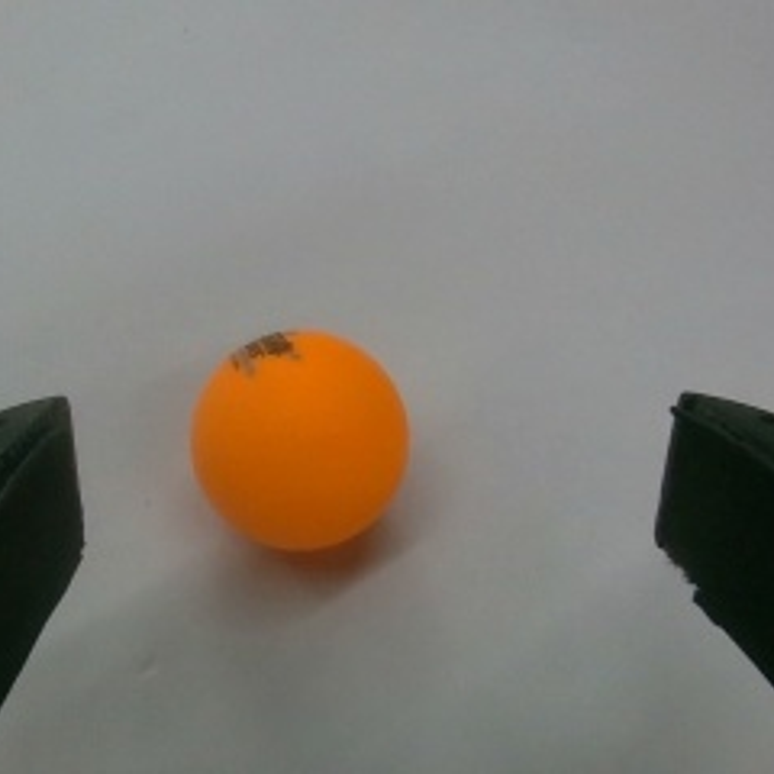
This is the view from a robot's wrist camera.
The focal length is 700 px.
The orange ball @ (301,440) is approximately 1.5 inches in width.
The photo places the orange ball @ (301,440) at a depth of 4.5 inches.
